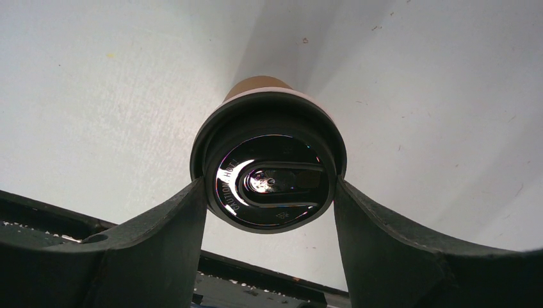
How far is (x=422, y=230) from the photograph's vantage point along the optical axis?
8.3cm

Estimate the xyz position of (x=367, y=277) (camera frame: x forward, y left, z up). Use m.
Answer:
(0.095, -0.032, -0.043)

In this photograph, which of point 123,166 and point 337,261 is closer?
point 123,166

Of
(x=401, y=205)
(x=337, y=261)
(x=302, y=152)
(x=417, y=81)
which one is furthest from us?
(x=337, y=261)

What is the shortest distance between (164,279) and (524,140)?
368 millimetres

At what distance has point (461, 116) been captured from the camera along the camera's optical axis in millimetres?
268

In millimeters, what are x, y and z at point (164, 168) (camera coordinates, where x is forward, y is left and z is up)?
(262, 104, -14)

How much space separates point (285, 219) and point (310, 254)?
20.6cm

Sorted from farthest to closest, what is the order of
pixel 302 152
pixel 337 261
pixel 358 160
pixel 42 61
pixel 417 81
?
1. pixel 337 261
2. pixel 358 160
3. pixel 417 81
4. pixel 42 61
5. pixel 302 152

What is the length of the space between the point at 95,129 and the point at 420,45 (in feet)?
0.94

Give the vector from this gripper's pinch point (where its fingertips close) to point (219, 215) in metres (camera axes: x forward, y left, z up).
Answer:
(0.005, 0.029, -0.018)

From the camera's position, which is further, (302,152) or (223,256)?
(223,256)

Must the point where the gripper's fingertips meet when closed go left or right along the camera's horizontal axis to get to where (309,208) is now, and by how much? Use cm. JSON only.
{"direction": "right", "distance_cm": 2.2}

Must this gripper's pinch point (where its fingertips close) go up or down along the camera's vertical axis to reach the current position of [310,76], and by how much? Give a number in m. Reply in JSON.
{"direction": "up", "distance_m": 0.082}

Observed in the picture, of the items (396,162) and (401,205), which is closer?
(396,162)

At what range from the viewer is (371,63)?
234 mm

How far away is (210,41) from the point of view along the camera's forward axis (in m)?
0.21

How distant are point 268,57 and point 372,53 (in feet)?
0.29

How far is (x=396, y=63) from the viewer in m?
0.24

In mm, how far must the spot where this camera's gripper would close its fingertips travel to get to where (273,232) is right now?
33

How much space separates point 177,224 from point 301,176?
69 mm

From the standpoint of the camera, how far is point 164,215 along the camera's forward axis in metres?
0.09

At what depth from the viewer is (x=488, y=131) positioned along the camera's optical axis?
0.28 meters

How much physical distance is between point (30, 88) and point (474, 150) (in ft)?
1.36

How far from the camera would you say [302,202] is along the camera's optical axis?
5.96 inches

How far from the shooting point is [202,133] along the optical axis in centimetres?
14.3

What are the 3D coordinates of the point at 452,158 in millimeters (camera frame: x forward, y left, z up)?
(292, -191, -4)
